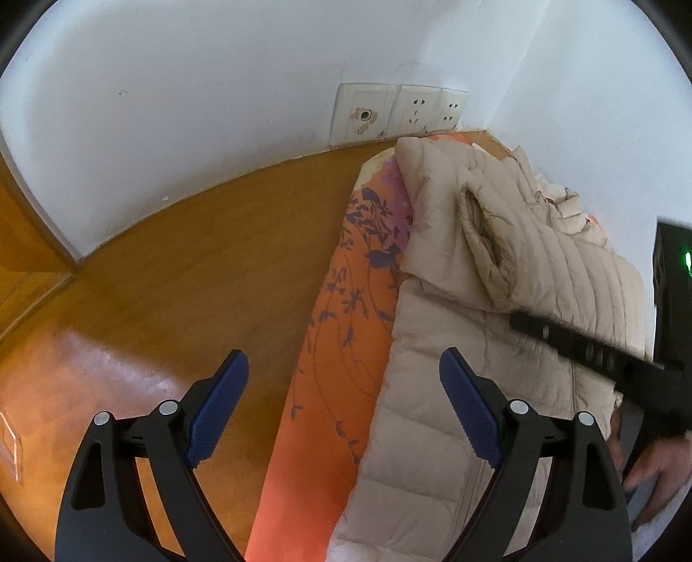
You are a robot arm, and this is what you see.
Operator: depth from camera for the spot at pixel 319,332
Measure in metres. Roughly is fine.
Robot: 0.18 metres
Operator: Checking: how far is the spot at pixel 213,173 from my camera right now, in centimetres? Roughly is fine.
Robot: 22 centimetres
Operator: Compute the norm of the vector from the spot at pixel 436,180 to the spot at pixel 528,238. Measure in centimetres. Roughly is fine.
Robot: 10 centimetres
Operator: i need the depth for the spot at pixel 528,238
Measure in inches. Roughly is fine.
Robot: 7 inches
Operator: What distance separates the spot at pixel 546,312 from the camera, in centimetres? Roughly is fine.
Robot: 18 centimetres
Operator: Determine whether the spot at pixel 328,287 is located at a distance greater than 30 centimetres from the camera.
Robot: no
